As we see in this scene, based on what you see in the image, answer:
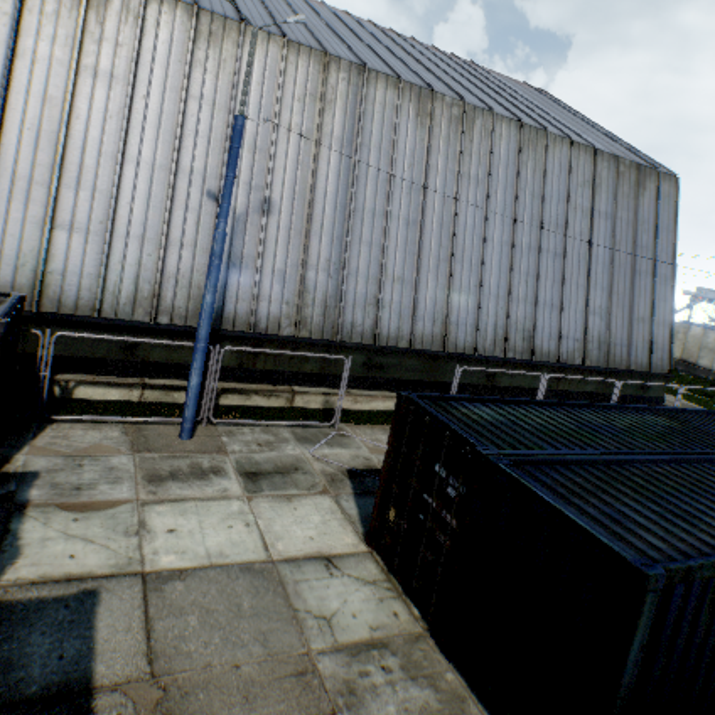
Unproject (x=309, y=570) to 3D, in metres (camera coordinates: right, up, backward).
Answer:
(-0.80, -3.51, -9.66)

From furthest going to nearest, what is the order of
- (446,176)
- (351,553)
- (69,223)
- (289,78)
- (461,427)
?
(446,176)
(289,78)
(69,223)
(351,553)
(461,427)

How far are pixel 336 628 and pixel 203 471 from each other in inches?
196

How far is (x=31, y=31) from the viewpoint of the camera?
1348 centimetres

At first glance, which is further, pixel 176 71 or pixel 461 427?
pixel 176 71

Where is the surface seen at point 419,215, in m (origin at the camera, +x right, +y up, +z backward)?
(2.25, 5.25, -19.10)

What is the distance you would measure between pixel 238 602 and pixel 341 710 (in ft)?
7.22

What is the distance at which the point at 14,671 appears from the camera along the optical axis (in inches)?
268

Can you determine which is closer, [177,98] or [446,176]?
[177,98]

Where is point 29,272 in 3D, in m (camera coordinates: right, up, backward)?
(-8.57, 2.29, -14.05)

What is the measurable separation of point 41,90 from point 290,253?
8098 millimetres

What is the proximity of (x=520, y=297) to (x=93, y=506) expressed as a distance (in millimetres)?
16727

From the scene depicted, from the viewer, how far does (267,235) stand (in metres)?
16.7

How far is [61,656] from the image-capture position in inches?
281

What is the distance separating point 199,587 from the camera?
8741 millimetres

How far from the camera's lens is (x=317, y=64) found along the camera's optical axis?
1699 cm

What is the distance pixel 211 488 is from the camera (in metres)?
11.6

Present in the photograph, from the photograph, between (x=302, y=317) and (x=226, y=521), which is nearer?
(x=226, y=521)

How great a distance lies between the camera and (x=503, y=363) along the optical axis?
69.8 feet

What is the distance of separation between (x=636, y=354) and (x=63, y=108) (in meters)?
24.2

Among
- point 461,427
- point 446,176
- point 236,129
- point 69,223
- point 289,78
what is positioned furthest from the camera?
point 446,176

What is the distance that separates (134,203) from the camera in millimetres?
14973

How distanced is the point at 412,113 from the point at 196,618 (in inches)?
666
